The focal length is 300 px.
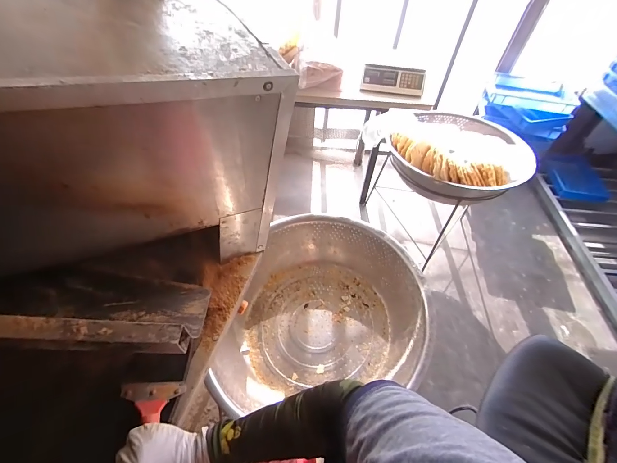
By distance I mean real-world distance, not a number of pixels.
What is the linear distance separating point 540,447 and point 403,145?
3.802 ft

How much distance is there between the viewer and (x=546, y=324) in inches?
63.08

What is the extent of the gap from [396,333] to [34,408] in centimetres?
86.1

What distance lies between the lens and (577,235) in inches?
80.80

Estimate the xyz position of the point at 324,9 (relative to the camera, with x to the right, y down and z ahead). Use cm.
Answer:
(10.5, -141.8, 189.9)

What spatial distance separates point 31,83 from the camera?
0.969ft

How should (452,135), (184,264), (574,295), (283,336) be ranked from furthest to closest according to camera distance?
(574,295) > (452,135) > (283,336) > (184,264)

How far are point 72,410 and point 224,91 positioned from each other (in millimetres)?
654

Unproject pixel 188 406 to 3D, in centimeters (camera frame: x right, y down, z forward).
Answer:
(-22.7, 33.0, 56.3)

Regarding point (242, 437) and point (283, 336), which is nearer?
point (242, 437)

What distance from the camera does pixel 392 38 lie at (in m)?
2.00

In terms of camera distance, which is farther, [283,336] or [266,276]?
[266,276]

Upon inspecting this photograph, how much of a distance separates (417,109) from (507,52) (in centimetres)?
107.7

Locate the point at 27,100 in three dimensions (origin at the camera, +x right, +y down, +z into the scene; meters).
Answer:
(-0.283, -0.132, 0.299)

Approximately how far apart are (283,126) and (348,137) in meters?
1.99

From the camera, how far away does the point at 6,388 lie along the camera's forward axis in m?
0.50

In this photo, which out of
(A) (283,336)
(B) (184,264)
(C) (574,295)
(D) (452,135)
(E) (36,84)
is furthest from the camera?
(C) (574,295)

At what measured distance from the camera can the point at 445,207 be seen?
6.918ft

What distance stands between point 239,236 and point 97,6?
436 millimetres

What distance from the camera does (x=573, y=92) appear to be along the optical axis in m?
2.05

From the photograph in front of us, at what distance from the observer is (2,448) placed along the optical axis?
1.580 feet

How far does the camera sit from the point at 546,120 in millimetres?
1904

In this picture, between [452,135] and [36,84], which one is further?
[452,135]
